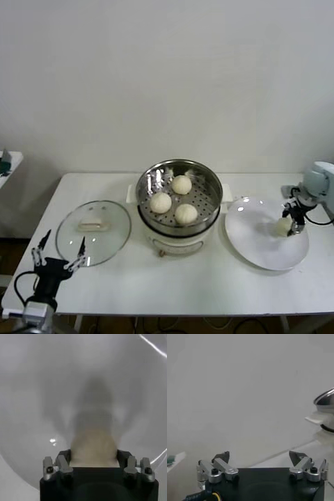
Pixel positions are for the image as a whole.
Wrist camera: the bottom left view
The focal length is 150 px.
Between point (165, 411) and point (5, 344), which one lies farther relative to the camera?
point (165, 411)

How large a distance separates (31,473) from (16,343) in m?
0.202

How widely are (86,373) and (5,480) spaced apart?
226mm

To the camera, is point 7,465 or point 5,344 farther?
point 7,465

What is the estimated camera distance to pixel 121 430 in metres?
0.253

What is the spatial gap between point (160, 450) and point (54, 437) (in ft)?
0.610

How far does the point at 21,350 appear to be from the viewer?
22.5 cm

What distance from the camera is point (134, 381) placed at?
0.803 feet

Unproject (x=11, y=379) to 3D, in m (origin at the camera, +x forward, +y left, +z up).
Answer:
(0.231, 0.112, 0.058)

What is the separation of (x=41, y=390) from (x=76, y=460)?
0.124m

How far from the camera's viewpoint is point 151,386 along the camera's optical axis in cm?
24.3

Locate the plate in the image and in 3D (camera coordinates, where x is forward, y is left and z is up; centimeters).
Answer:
(21, 402), at (24.0, 9.9, 2.4)

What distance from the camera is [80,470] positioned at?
161mm

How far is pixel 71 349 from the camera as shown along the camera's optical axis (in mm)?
236

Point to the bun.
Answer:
[93,446]

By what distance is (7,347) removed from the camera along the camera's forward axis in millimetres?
218

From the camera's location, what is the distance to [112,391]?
24.7 cm

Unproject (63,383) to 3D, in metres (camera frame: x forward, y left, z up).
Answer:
(0.242, 0.032, 0.055)
